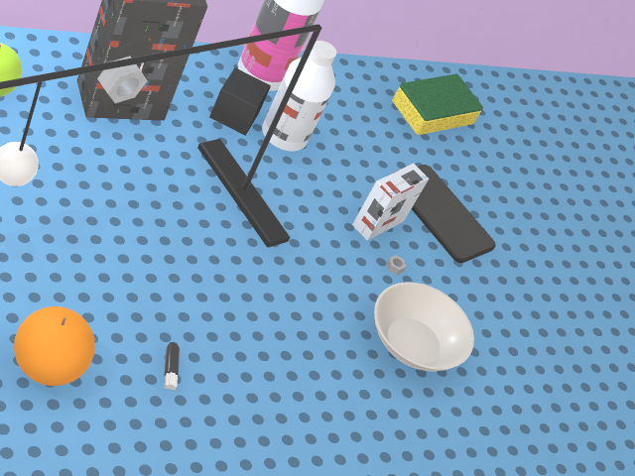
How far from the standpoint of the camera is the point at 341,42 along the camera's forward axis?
92.85 inches

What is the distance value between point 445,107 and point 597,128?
0.27 meters

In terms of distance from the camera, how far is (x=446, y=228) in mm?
1736

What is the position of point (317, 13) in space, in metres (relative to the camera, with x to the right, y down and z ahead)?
(-0.001, -0.273, 1.726)

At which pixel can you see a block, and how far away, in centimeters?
(239,101), 169.8 centimeters

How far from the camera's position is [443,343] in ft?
5.29

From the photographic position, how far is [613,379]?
1.68 m

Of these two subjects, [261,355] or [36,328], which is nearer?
[36,328]

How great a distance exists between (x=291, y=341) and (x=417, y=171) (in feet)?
0.90

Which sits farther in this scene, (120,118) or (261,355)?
(120,118)

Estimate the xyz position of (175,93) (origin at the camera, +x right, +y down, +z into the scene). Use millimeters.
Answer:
(-174, -176, 1736)

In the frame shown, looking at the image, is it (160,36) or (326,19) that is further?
(326,19)

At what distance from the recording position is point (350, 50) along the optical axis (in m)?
2.38

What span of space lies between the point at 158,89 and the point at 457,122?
43.0 centimetres

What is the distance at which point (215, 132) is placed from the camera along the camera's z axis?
1717 millimetres

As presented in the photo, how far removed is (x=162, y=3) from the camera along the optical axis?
154.8cm

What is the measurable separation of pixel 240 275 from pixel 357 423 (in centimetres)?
21.6

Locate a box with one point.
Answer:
(390, 201)

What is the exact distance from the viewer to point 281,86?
1698mm
